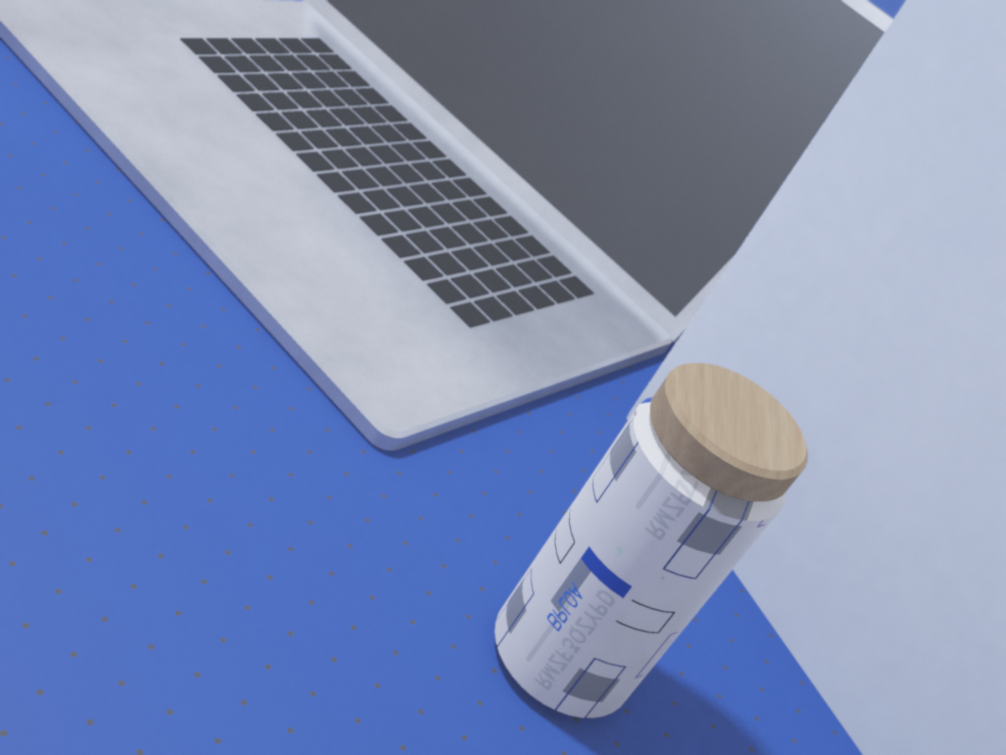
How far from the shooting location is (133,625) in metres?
0.432

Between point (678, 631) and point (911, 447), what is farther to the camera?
point (911, 447)

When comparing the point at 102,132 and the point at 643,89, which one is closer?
the point at 102,132

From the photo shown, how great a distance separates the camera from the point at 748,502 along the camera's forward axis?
0.422 m

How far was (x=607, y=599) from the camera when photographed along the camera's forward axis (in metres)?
0.447

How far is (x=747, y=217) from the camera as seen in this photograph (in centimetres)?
72.6

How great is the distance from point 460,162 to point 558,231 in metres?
0.076

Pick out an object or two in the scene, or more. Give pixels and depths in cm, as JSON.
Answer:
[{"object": "laptop", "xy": [454, 169], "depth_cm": 76.3}]

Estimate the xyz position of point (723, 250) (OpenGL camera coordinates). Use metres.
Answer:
(0.128, 0.074, -0.727)

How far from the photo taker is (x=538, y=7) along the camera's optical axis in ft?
2.615

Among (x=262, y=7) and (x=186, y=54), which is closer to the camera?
(x=186, y=54)

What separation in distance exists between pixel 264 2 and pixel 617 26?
23.5cm

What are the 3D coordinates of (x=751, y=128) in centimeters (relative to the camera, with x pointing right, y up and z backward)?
(14.6, 14.6, -73.6)

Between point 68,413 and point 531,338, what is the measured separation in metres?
0.252

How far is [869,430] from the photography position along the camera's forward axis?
0.543 meters

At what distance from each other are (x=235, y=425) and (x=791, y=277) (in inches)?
10.20

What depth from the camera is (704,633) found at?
56.1cm

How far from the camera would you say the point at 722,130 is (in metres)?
0.742
